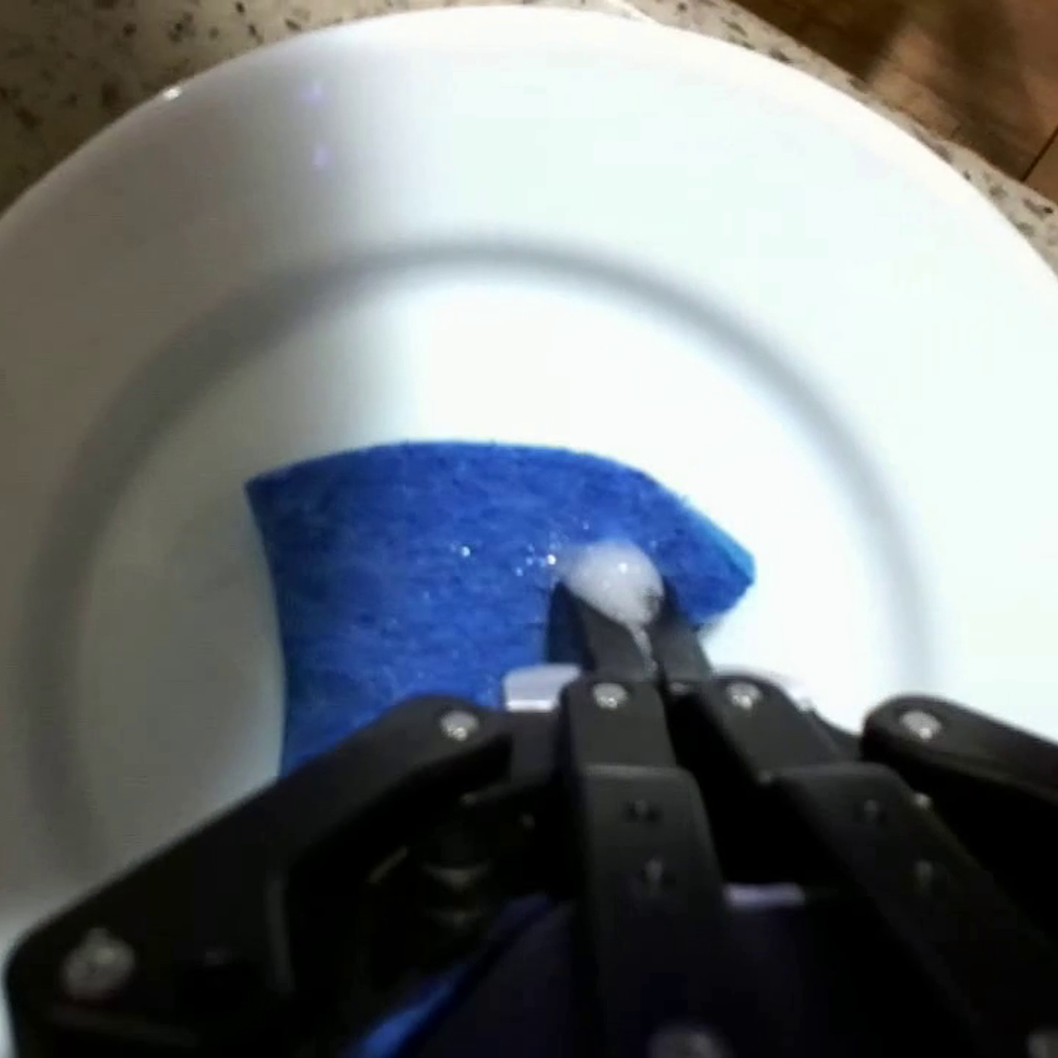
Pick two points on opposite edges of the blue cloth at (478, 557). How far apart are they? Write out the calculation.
Physical span ~ 6.9 cm
Endpoints: (279, 623), (675, 493)
Span in pixels = sqrt((675 - 279)**2 + (623 - 493)**2) = 417 px
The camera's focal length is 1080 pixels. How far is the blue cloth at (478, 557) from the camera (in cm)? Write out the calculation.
Distance = focal length * physical span / span in pixels = 1080 * 6.9 / 417 = 17.9 cm
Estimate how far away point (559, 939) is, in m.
0.090
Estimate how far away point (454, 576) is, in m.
0.172
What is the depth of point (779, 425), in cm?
17.7
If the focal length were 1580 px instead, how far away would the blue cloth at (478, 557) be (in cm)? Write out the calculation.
Distance = focal length * physical span / span in pixels = 1580 * 6.9 / 417 = 26.1 cm
